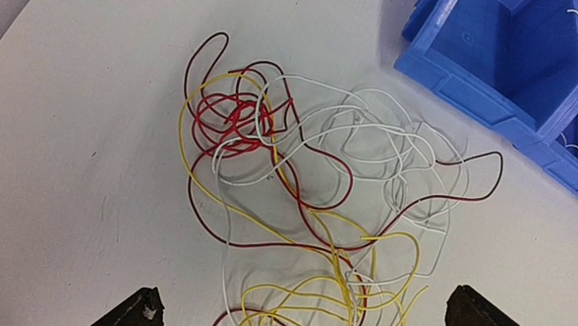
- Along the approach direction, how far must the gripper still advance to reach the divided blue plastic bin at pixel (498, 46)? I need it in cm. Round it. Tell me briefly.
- 30 centimetres from the fingertips.
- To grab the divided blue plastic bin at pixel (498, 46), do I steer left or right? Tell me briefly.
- Right, that's it.
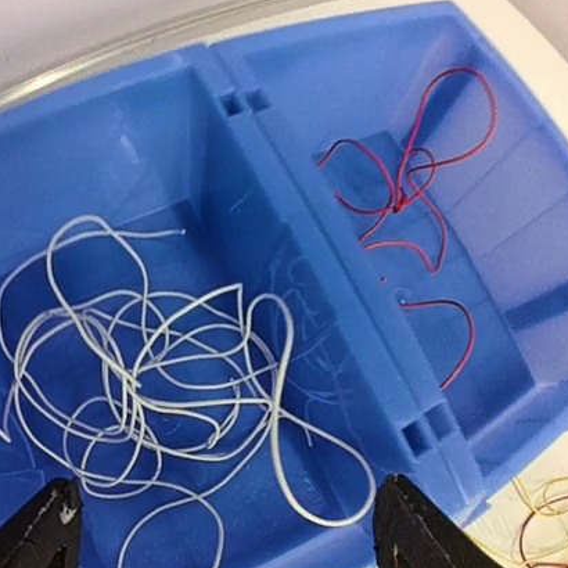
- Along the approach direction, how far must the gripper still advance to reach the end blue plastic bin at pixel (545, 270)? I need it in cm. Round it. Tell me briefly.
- 14 centimetres from the fingertips.
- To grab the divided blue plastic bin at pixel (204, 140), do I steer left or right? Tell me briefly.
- Left, that's it.
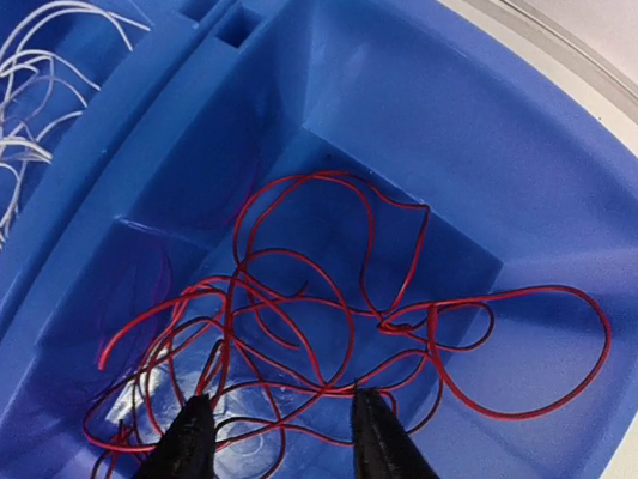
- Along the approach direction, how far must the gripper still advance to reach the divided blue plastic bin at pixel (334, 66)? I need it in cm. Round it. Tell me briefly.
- 8 centimetres from the fingertips.
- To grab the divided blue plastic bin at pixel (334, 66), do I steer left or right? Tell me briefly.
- Right, that's it.
